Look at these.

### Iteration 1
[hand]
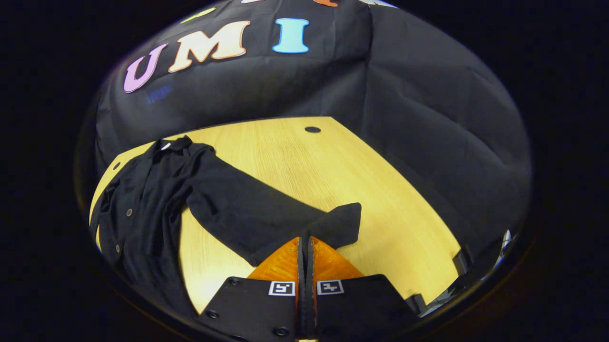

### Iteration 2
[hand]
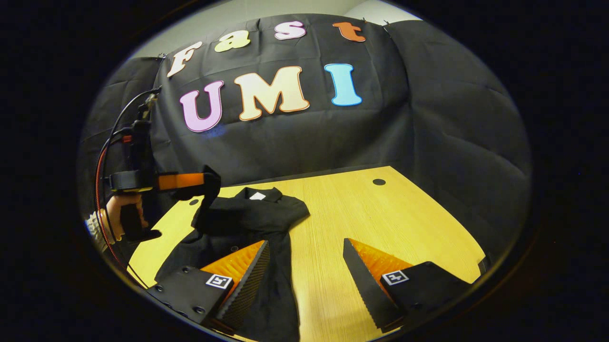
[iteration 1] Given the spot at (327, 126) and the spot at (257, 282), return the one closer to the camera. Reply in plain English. Comparing the spot at (327, 126) with the spot at (257, 282), the nearer to the camera is the spot at (257, 282).
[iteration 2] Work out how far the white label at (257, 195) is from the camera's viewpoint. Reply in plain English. Measured from the camera, the white label at (257, 195) is 581 mm away.
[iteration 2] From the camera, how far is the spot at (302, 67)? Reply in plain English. The spot at (302, 67) appears at a camera distance of 572 mm.
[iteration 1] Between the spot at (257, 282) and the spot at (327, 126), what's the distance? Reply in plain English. The vector from the spot at (257, 282) to the spot at (327, 126) has a length of 514 mm.
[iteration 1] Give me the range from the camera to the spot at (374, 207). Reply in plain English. Seen from the camera, the spot at (374, 207) lies at a depth of 241 mm.
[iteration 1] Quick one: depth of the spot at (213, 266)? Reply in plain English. The spot at (213, 266) lies at roughly 149 mm from the camera.
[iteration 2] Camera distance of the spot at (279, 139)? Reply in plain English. The distance between the camera and the spot at (279, 139) comes out to 735 mm.
